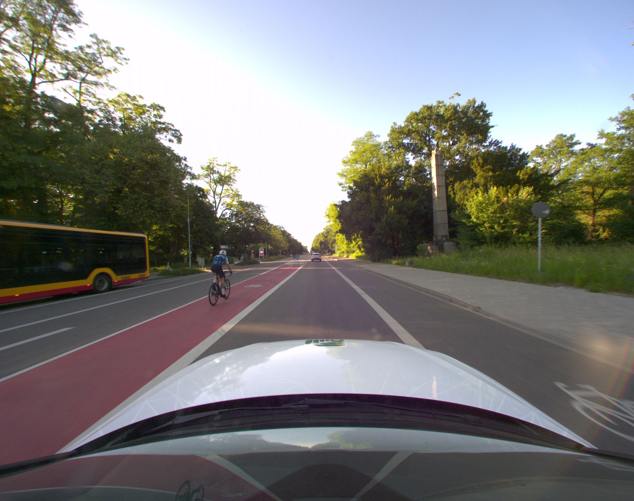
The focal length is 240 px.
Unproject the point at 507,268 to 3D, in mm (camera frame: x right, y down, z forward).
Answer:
(7991, 810, 10200)

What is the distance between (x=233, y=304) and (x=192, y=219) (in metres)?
35.3

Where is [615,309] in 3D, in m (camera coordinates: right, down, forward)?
(6.39, 1.30, 5.16)

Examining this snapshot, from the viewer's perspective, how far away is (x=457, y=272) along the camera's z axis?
13110 mm

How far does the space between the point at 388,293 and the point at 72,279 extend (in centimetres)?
1385

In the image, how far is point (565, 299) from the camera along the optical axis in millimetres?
6231

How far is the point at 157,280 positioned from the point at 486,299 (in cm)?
2196

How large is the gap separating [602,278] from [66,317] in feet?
50.5

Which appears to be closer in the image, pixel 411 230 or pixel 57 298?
pixel 57 298

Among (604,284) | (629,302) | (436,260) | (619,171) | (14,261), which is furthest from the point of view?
(619,171)

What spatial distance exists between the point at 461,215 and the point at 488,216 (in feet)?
7.97

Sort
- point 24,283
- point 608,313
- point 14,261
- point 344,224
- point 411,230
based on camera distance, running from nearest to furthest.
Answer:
1. point 608,313
2. point 24,283
3. point 14,261
4. point 344,224
5. point 411,230

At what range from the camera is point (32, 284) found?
9.28 meters

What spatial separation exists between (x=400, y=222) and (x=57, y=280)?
80.7ft

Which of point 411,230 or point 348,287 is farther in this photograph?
point 411,230

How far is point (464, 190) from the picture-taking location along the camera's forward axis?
23.6 metres

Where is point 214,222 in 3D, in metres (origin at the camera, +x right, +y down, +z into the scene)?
(-17.91, -4.44, 39.76)

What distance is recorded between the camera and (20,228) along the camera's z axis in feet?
29.2

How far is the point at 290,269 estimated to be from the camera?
2167 cm

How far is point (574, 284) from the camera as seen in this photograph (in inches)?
300

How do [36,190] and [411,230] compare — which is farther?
[411,230]

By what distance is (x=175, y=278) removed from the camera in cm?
1983

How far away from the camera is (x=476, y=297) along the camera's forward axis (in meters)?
6.92
